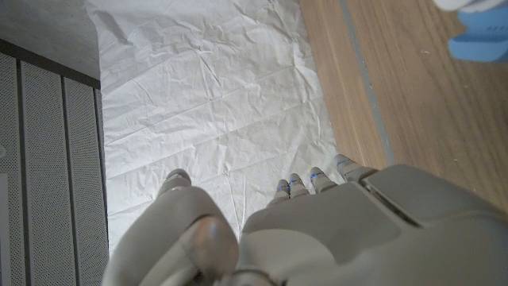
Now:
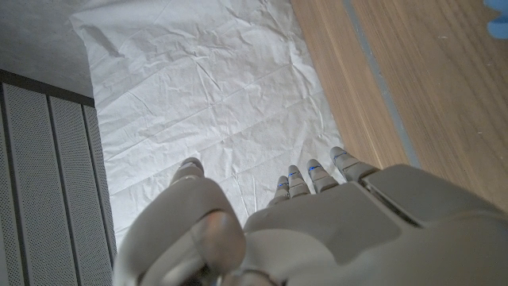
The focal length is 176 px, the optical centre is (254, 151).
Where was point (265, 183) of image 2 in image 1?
[256, 184]
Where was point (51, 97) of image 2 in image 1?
[65, 79]
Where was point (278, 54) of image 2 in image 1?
[281, 55]
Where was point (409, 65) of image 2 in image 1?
[396, 79]
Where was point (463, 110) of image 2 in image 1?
[441, 133]
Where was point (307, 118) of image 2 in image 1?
[304, 123]
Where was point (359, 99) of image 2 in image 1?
[353, 109]
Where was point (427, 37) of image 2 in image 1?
[411, 51]
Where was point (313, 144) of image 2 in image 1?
[308, 150]
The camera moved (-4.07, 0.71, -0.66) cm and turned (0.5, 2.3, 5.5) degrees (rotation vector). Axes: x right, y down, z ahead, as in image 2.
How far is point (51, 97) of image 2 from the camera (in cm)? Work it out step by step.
Match in image 1: (65, 79)
Lens distortion: small, but non-square pixels can throw off triangulation
Depth by eye ~ 121.6 cm
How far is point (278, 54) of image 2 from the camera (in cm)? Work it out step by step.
Match in image 1: (281, 55)
Lens distortion: small, but non-square pixels can throw off triangulation
Depth by eye ~ 56.5 cm
